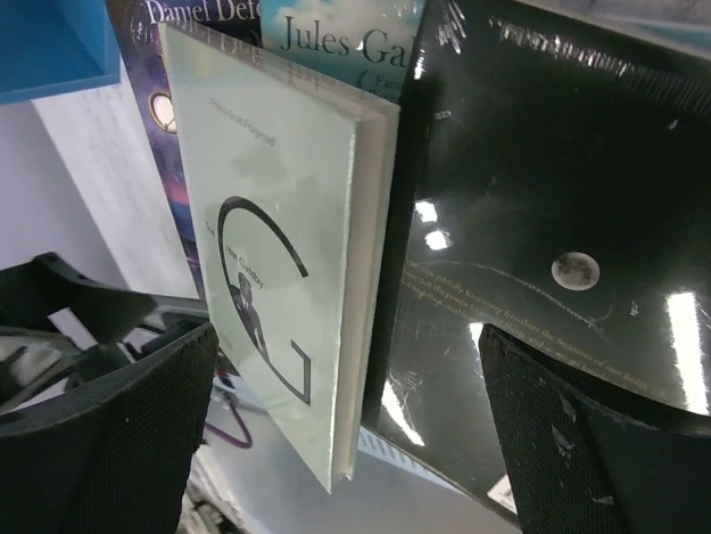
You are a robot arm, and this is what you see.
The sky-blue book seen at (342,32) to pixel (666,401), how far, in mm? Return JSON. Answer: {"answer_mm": 164}
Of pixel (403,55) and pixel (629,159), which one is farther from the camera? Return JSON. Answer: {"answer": "pixel (403,55)"}
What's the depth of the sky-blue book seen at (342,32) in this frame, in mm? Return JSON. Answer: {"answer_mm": 157}
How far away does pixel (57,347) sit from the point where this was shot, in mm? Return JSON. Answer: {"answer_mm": 282}
